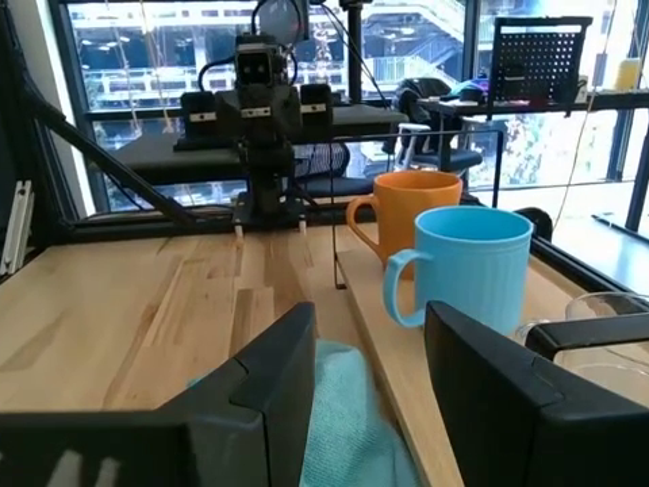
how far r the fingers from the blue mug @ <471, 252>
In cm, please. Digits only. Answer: 20.4
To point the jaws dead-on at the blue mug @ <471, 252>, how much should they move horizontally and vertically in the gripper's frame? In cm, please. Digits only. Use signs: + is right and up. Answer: 8.2, -5.4
